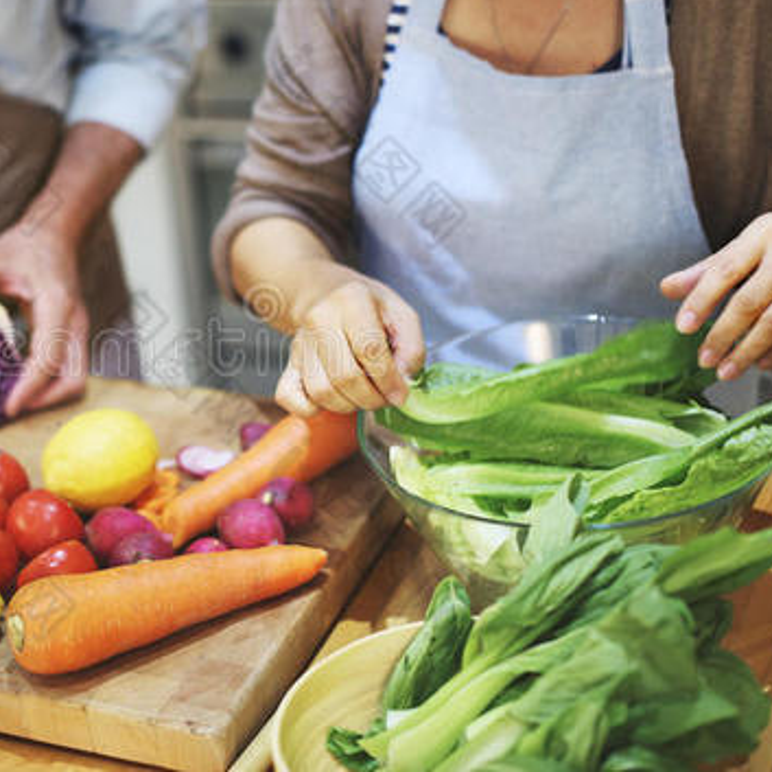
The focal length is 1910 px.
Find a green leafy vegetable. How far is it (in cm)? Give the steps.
Pixel: (558, 375)
Edge pixels: (403, 412), (698, 344)
Size in pixels = √((698 − 403)² + (412 − 344)²) = 303 px
Physical size ≈ 18.3 cm
Distance = focal length × physical size ÷ size in pixels = 1910 × 18.3 ÷ 303 = 115.4 cm
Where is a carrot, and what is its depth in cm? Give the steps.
Pixel: (143, 602)
Edge pixels: (9, 637), (326, 554)
Size in pixels = √((326 − 9)² + (637 − 554)²) = 328 px
Physical size ≈ 19.2 cm
Distance = focal length × physical size ÷ size in pixels = 1910 × 19.2 ÷ 328 = 111.8 cm
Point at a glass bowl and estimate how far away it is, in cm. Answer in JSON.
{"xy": [501, 539], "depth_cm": 107.1}
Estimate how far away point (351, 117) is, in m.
1.340
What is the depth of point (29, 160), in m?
1.576
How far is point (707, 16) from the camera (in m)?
1.184
